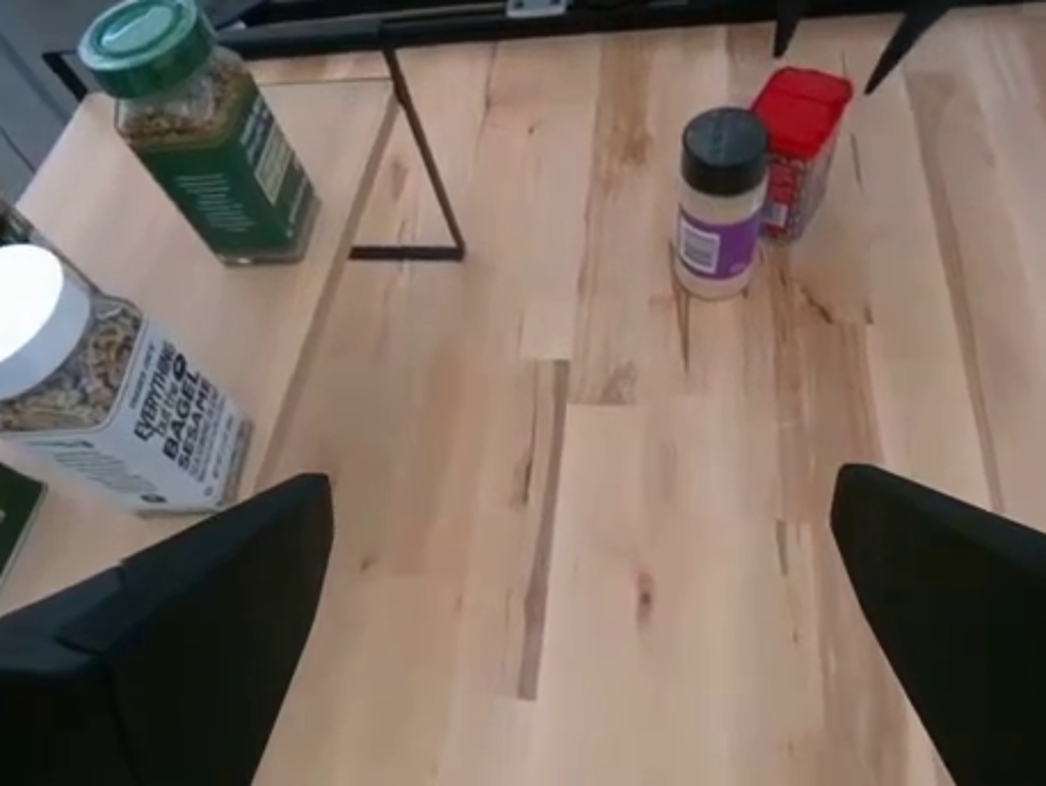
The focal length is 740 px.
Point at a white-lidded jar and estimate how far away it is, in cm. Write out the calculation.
Location: (78, 382)
Opposite edges: (44, 456), (136, 308)
Span in pixels = sqrt((136 - 44)**2 + (456 - 308)**2) = 174 px
True span ~ 5.2 cm
Distance from the camera = focal length * true span / span in pixels = 740 * 5.2 / 174 = 22.1 cm
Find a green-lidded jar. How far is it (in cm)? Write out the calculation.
Location: (199, 126)
Opposite edges: (150, 173), (258, 92)
Span in pixels = sqrt((258 - 150)**2 + (173 - 92)**2) = 135 px
True span ~ 5.3 cm
Distance from the camera = focal length * true span / span in pixels = 740 * 5.3 / 135 = 29.1 cm
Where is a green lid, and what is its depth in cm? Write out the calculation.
Location: (149, 42)
Opposite edges: (96, 75), (199, 11)
Span in pixels = sqrt((199 - 96)**2 + (75 - 11)**2) = 121 px
True span ~ 4.1 cm
Distance from the camera = focal length * true span / span in pixels = 740 * 4.1 / 121 = 25.1 cm
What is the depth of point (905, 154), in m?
0.498
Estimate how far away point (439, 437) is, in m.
0.446
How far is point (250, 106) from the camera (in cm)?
28.9
